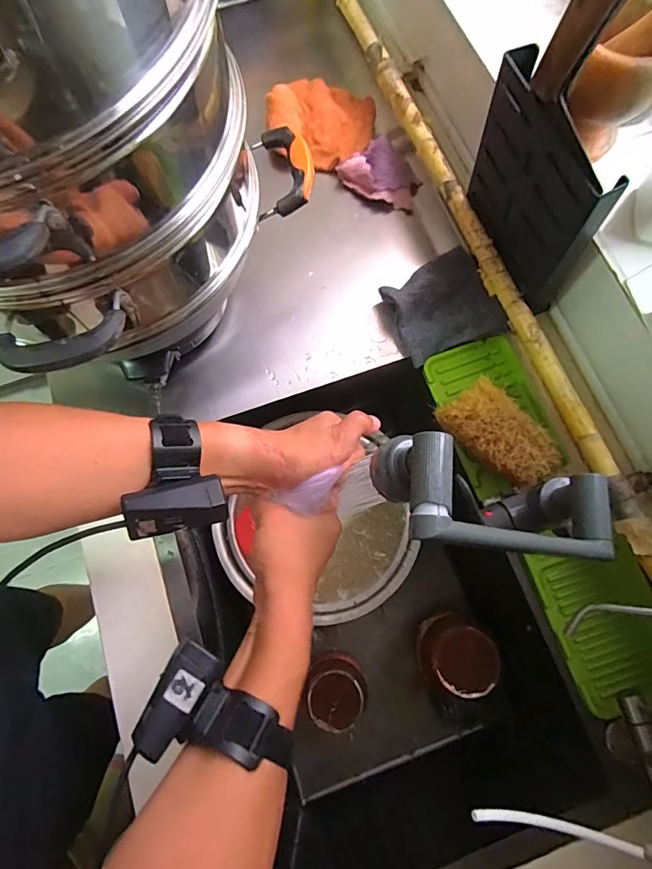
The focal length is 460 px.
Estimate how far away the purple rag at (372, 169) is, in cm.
64.6
